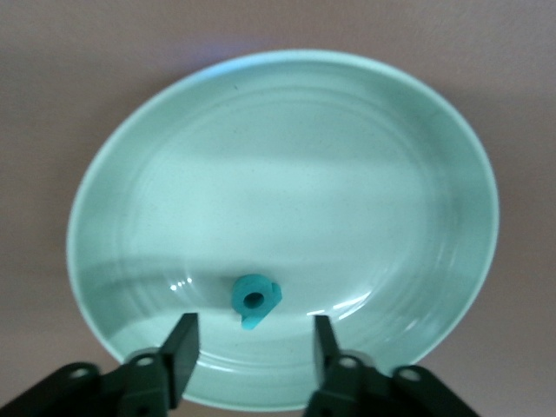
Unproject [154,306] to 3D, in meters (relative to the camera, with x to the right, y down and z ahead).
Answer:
(-0.067, 0.051, 0.179)

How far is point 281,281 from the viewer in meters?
0.187

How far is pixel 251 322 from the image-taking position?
18.9 cm

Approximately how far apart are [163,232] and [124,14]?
93mm

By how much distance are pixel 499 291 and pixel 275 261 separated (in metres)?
0.151

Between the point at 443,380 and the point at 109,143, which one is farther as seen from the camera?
the point at 443,380

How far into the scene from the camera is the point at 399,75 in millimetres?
121

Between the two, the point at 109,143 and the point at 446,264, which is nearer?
the point at 109,143

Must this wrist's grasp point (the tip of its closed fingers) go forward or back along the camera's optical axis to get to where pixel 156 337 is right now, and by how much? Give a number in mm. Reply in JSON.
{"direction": "forward", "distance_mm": 20}

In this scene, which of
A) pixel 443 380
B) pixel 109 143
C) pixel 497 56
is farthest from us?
pixel 443 380

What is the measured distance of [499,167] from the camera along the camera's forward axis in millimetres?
174

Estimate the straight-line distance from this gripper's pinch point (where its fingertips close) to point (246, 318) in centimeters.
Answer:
2.4

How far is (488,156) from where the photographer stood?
171 mm

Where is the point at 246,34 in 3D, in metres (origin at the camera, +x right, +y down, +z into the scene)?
(-0.014, -0.071, 0.135)

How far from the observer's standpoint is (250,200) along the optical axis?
0.532ft

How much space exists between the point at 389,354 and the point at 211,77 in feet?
0.605

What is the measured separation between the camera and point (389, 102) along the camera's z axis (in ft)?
0.450

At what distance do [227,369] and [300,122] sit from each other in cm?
15.1

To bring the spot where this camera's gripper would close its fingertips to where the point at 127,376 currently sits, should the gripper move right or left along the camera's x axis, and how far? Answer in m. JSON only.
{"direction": "left", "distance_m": 0.039}

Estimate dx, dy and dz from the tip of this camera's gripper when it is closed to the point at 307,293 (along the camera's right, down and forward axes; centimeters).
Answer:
(2.7, -1.2, 2.9)

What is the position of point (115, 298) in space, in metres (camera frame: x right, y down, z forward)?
(-0.081, 0.044, 0.165)

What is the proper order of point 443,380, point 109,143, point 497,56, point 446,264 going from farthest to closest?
point 443,380, point 446,264, point 497,56, point 109,143

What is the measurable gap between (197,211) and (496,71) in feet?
0.501

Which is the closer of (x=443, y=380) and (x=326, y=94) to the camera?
(x=326, y=94)

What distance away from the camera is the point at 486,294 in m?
0.215

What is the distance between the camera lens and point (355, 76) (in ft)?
0.421

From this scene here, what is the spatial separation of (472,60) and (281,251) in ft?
0.415
